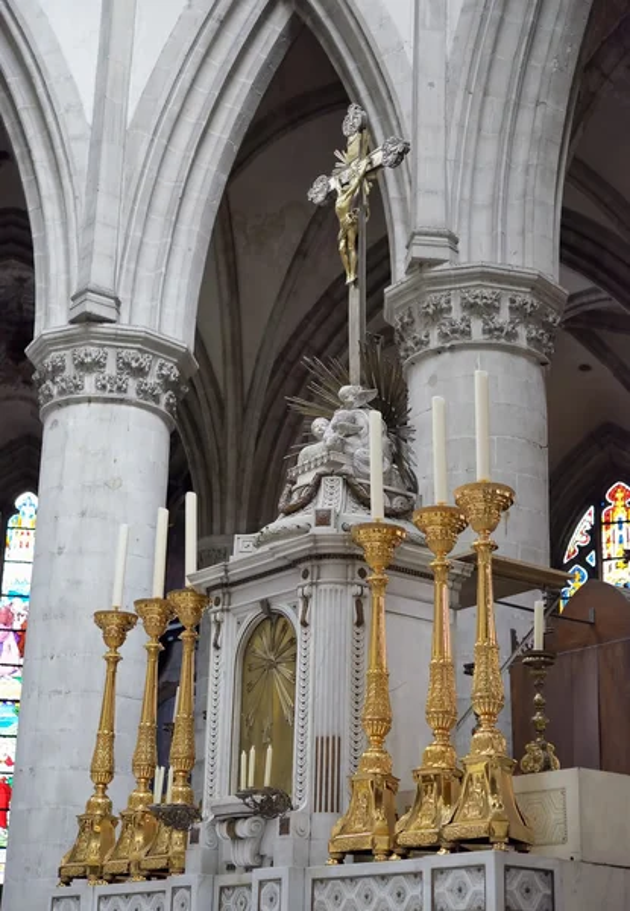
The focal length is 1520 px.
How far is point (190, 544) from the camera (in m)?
5.695
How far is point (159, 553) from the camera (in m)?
5.887
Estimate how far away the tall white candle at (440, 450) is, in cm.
471.5
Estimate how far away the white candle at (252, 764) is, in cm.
510.2
